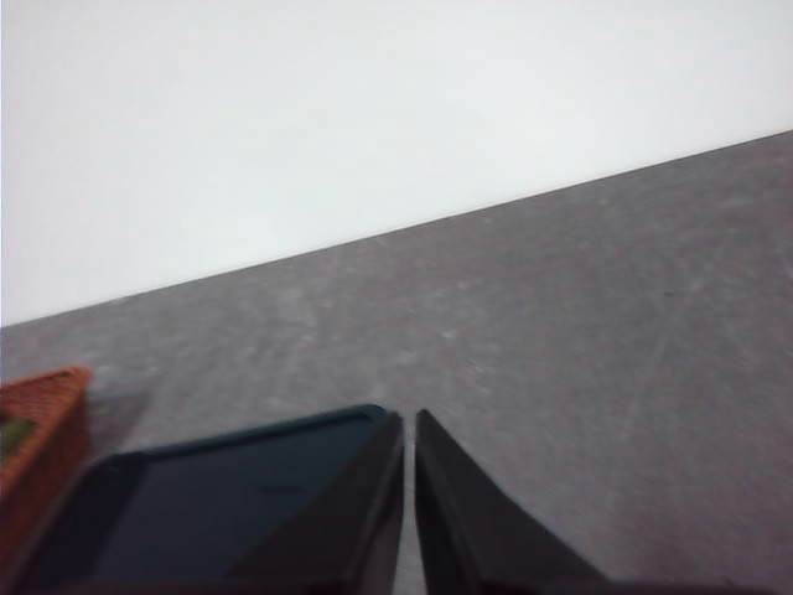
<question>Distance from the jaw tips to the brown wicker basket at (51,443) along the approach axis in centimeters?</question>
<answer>27.3</answer>
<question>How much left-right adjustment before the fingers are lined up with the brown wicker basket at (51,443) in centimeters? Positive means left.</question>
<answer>28.5</answer>
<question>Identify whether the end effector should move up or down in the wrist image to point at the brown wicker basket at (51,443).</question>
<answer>down</answer>
